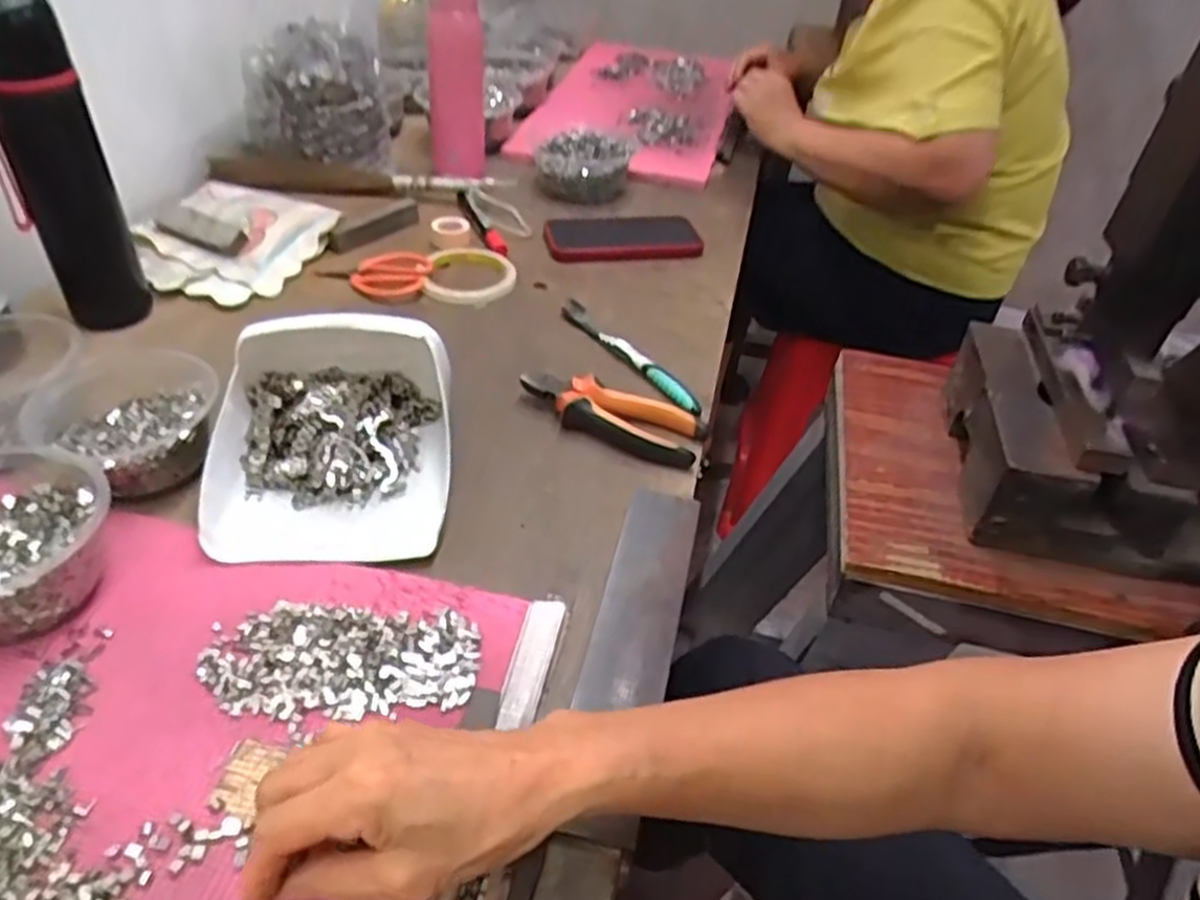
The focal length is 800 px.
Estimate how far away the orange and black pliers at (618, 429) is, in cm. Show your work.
Opposite edges: (523, 374), (699, 437)
Actual size across the view ≈ 14.6 cm
Apparent size = √((699 − 523)² + (437 − 374)²) = 187 px
Depth = focal length × actual size / apparent size = 800 × 14.6 / 187 = 62.5 cm
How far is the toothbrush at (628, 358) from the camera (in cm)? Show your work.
Opposite edges: (564, 304), (701, 411)
Actual size across the view ≈ 15.3 cm
Apparent size = √((701 − 564)² + (411 − 304)²) = 174 px
Depth = focal length × actual size / apparent size = 800 × 15.3 / 174 = 70.3 cm
